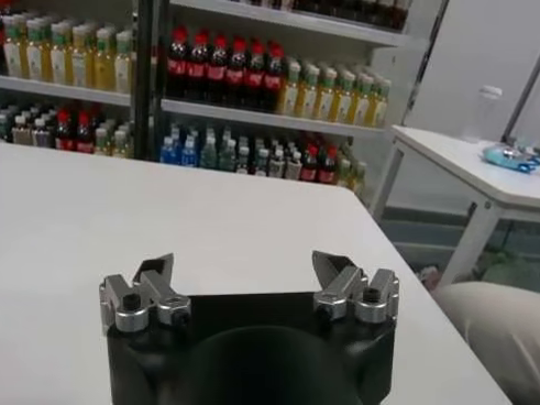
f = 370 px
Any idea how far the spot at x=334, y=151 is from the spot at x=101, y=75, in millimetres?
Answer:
946 mm
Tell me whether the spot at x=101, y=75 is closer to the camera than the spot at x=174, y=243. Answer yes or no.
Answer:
no
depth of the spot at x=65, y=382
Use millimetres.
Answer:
253 mm
